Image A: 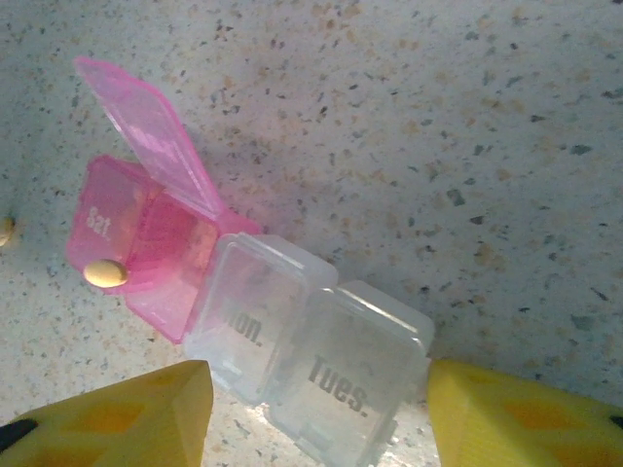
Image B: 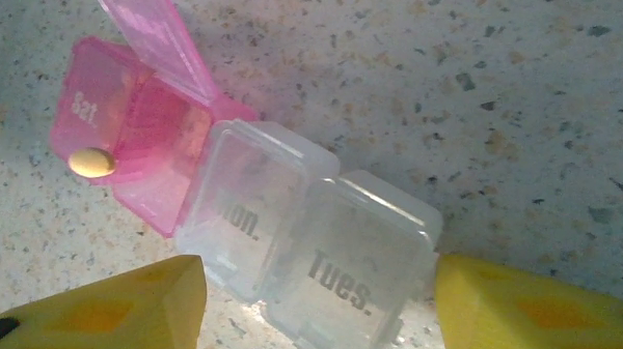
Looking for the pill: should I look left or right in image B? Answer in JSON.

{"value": "left"}

